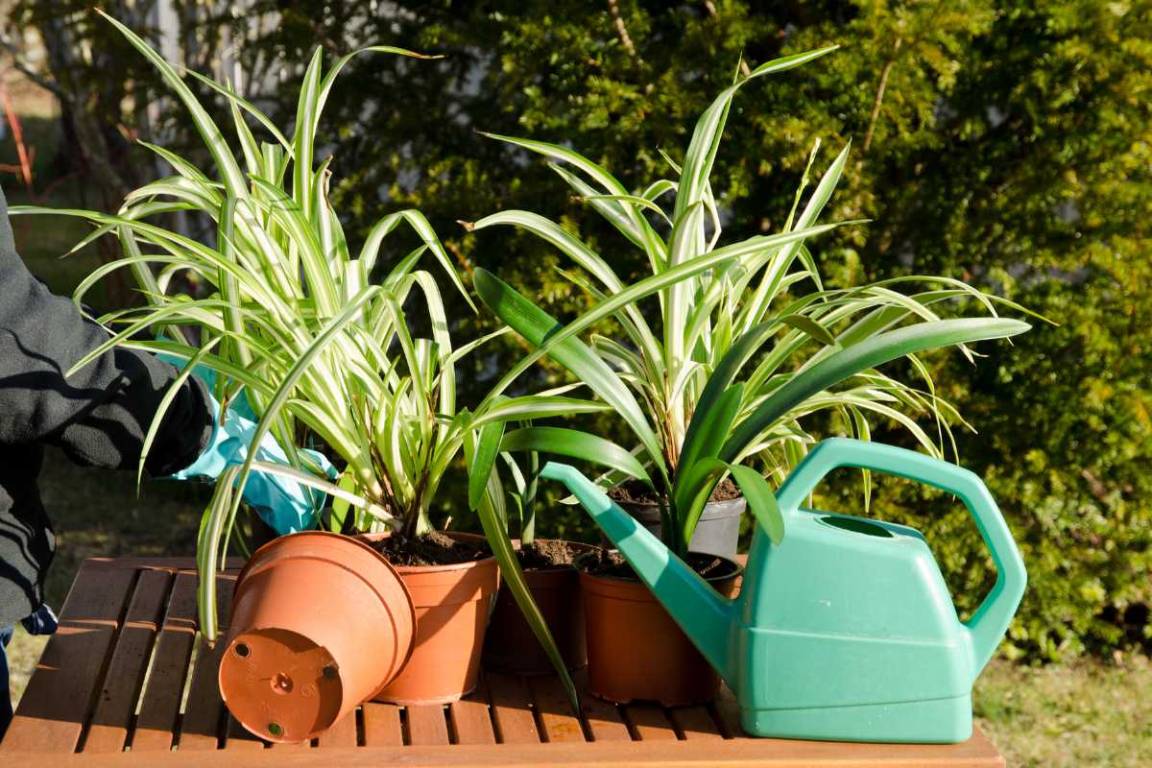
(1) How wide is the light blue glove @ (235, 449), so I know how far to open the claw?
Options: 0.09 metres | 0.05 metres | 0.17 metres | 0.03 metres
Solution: 0.09 metres
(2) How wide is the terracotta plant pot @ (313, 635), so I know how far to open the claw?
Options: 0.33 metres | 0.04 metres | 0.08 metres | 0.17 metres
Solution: 0.17 metres
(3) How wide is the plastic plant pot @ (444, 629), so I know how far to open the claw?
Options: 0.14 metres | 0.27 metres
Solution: 0.14 metres
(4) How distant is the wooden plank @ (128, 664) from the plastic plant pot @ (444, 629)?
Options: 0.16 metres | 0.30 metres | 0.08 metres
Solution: 0.30 metres
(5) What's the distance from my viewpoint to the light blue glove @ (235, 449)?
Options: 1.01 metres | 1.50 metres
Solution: 1.50 metres
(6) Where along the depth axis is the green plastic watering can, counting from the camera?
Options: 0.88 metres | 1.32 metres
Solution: 1.32 metres
